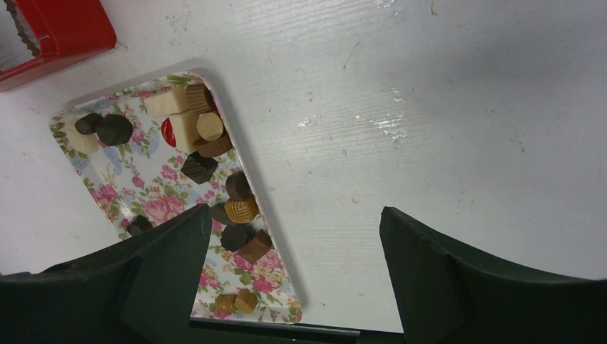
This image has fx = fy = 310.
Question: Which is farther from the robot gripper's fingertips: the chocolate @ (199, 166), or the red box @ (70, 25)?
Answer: The red box.

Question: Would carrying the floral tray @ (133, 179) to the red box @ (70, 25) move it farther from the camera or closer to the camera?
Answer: Closer.

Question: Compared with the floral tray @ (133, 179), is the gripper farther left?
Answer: No.

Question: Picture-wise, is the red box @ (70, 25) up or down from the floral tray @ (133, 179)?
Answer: Up.

